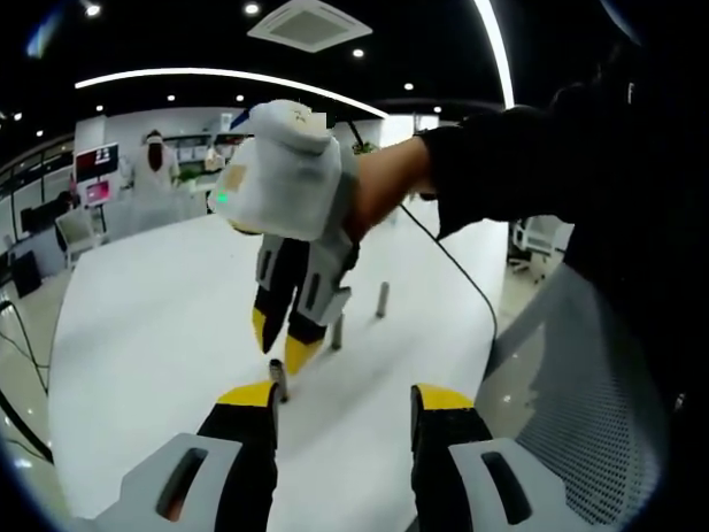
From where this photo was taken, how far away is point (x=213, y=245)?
approx. 643 mm
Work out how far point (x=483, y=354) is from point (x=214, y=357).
approx. 371 mm
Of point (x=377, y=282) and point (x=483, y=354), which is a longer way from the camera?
point (x=377, y=282)
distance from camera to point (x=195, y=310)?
approx. 342 mm
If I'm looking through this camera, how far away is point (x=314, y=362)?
approx. 279 mm
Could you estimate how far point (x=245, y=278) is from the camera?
approx. 466 mm
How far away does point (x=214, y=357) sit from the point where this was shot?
approx. 259 mm
